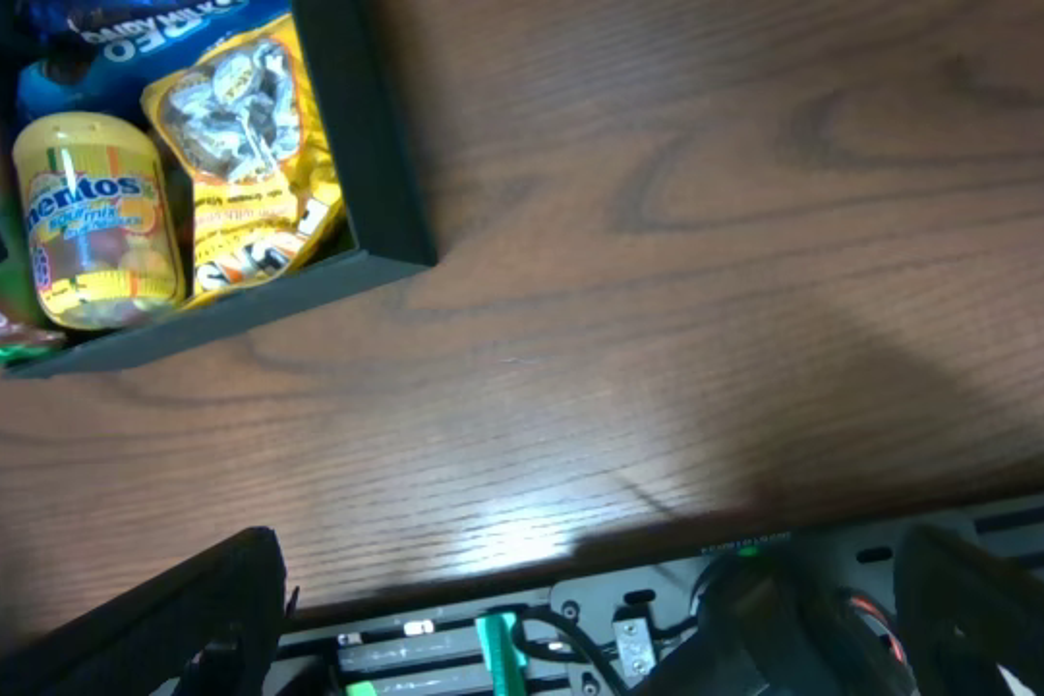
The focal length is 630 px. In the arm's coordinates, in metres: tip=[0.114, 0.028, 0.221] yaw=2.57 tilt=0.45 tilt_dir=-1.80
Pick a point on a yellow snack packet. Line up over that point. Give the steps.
Yellow snack packet: at (231, 109)
Spot straight below the gripper: (653, 408)
Gap right in the image ≈ -0.201 m
Gap up in the image ≈ 0.146 m
Image right, in the arm's axes = (cos(yaw), sin(yaw)) = (cos(2.57), sin(2.57)) = (-0.841, 0.541)
Image up, in the arm's axes = (-sin(yaw), cos(yaw)) = (-0.541, -0.841)
Move = gap right × image right + gap up × image up = -0.201 × (-0.841, 0.541) + 0.146 × (-0.541, -0.841) = (0.090, -0.232) m
Goal = tip + move = (0.114, 0.028) + (0.090, -0.232) = (0.204, -0.204) m
Length of the move = √(0.090² + (-0.232)²) = 0.249 m
Already lined up (within 0.02 m)? 0.249 ≥ 0.02, so no
